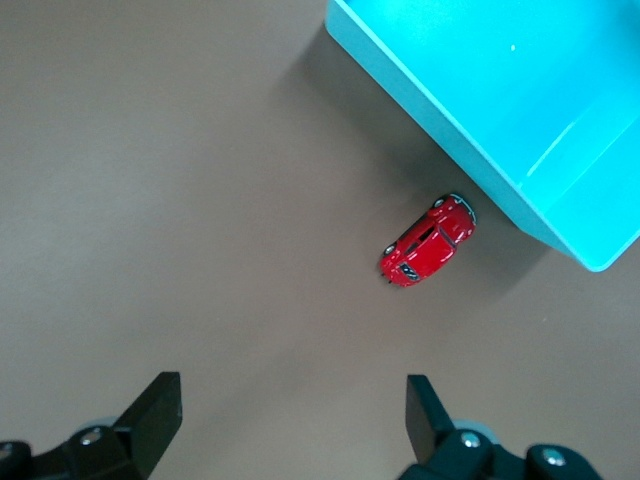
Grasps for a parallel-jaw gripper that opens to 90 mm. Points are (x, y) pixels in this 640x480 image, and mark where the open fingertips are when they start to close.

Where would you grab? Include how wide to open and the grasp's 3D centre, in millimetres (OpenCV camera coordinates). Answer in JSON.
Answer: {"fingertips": [[398, 215], [447, 267]], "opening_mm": 81, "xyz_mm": [105, 1, 401]}

